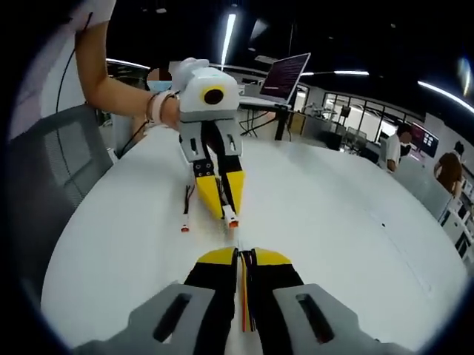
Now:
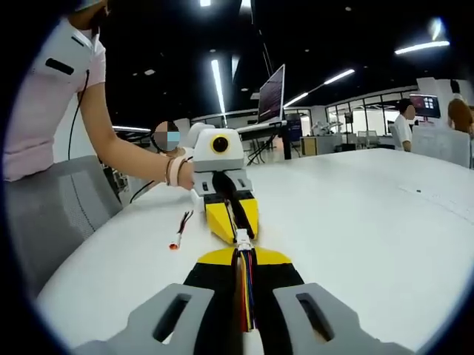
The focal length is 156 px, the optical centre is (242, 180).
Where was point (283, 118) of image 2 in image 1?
[289, 102]
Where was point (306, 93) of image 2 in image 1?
[312, 73]
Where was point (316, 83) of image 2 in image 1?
[326, 68]
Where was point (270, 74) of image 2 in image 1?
[290, 53]
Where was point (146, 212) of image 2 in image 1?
[141, 174]
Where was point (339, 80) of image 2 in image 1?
[350, 75]
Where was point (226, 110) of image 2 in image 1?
[225, 62]
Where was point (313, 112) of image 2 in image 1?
[312, 91]
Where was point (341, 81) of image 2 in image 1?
[352, 77]
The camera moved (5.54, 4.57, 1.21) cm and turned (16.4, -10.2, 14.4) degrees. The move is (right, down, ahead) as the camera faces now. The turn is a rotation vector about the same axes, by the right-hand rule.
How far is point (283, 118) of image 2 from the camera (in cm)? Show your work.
In image 1: (289, 102)
Lens distortion: too large to triangulate
Depth by eye ≈ 54.0 cm
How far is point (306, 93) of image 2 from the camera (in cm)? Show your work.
In image 1: (312, 73)
Lens distortion: too large to triangulate
Depth by eye ≈ 443.3 cm
